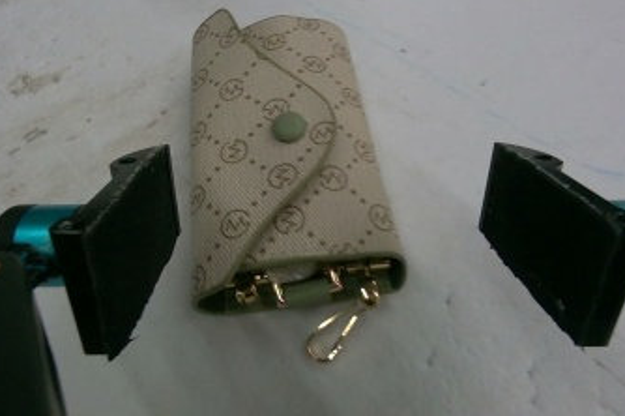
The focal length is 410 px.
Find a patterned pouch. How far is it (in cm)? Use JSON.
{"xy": [296, 242], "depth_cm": 10.8}
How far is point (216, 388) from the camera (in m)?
0.11
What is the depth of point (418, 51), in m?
0.18
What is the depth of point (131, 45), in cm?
18.5
